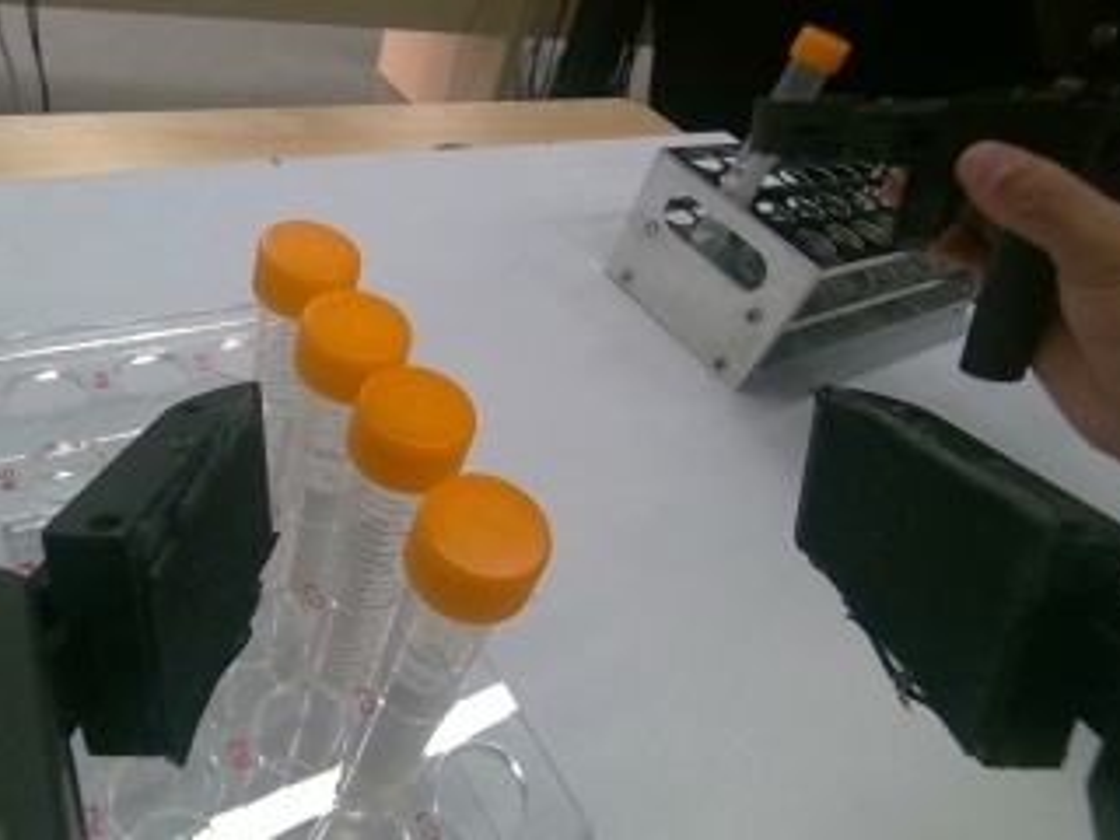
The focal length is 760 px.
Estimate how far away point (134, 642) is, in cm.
6.6
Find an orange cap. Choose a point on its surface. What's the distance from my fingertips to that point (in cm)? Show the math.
Where the fingertips would meet: at (525, 433), depth ≈ 11.2 cm
Orange cap: at (477, 554), depth ≈ 10.9 cm
Forward = object depth − fingertip depth = 10.9 − 11.2 = -0.3 cm
Right of the fingertips ≈ -0.7 cm
Down from the fingertips ≈ 1.7 cm
Distance = √(forward² + right² + down²) = √((-0.3)² + (-0.7)² + 1.7²) = 1.9 cm
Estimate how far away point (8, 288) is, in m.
0.294
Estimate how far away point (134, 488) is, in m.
0.071
